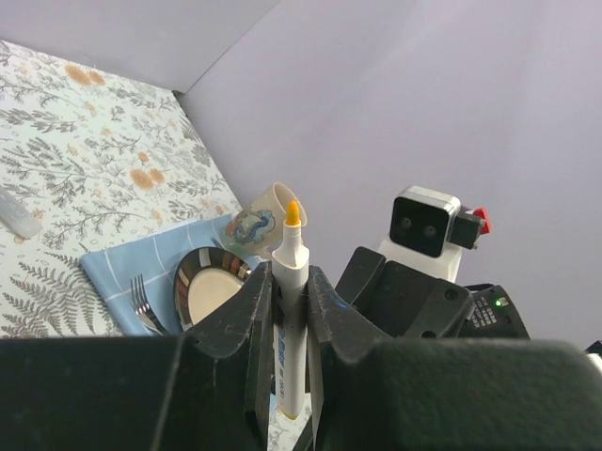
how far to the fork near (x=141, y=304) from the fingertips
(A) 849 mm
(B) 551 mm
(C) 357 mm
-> C
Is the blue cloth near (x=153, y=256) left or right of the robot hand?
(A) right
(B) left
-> B
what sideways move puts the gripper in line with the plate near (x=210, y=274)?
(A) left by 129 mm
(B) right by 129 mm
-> A
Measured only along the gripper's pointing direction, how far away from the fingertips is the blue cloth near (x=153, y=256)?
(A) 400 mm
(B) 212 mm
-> B
